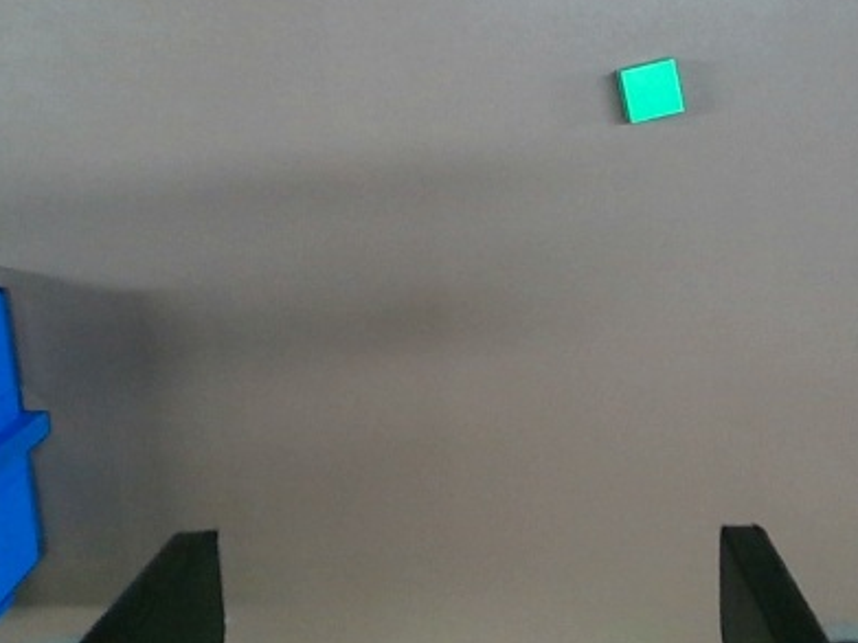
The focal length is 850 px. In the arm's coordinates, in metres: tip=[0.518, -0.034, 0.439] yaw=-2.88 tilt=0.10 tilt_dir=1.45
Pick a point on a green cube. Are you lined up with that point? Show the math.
Green cube: at (650, 88)
Where the gripper would land: (528, 189)
Gap right in the picture: about 0.080 m
Gap up in the picture: about 0.070 m
Picture right, in the arm's axes = (cos(yaw), sin(yaw)) = (cos(-2.88), sin(-2.88)) = (-0.966, -0.259)
Picture up, in the arm's axes = (-sin(yaw), cos(yaw)) = (0.259, -0.966)
Move = gap right * picture right + gap up * picture up = 0.080 * (-0.966, -0.259) + 0.070 * (0.259, -0.966) = (-0.059, -0.088) m
Target = tip + move = (0.518, -0.034) + (-0.059, -0.088) = (0.459, -0.122) m
Distance to move = sqrt((-0.059)^2 + (-0.088)^2) = 0.106 m
Lined up (within 0.02 m)? 0.106 >= 0.02, so no
